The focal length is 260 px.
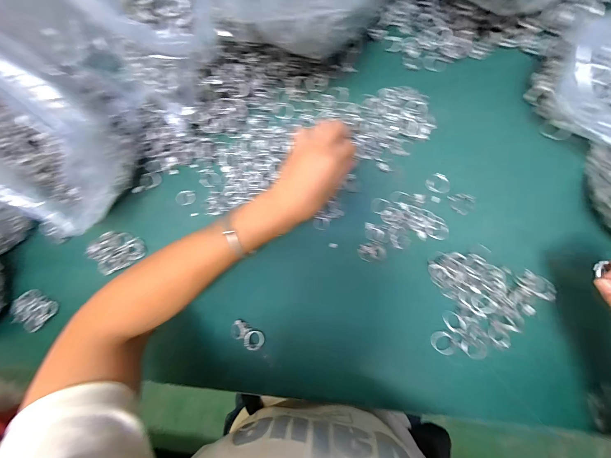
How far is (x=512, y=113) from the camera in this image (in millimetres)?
327

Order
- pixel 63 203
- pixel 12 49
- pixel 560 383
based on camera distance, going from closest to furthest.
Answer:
pixel 12 49 → pixel 560 383 → pixel 63 203

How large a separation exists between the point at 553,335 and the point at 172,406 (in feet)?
4.152

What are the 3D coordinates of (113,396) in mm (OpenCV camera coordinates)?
(-155, 135, 209)

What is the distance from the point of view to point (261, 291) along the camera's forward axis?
33.5 cm

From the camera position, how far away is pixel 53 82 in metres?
0.263

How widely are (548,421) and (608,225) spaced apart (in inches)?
8.87

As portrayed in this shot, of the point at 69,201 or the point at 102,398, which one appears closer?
the point at 102,398

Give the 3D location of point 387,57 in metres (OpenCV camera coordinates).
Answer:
(0.112, -0.233, 0.351)

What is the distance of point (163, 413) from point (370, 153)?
1252 mm

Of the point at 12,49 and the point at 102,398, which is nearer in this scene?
the point at 102,398

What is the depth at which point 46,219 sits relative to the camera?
0.308 metres

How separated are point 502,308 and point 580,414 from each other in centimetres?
12.8

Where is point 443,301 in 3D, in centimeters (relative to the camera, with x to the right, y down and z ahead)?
(16.5, 8.6, 30.9)

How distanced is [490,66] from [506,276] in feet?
0.882

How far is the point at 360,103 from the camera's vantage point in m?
0.346

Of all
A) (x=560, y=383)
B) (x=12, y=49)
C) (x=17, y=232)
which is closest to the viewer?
(x=12, y=49)

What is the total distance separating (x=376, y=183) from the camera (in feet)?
1.094

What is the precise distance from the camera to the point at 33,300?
360 mm

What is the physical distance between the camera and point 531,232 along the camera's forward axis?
311mm

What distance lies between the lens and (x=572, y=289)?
292 mm

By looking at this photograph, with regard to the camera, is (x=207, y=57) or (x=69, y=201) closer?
(x=207, y=57)

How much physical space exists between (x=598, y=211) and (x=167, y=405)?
53.75 inches
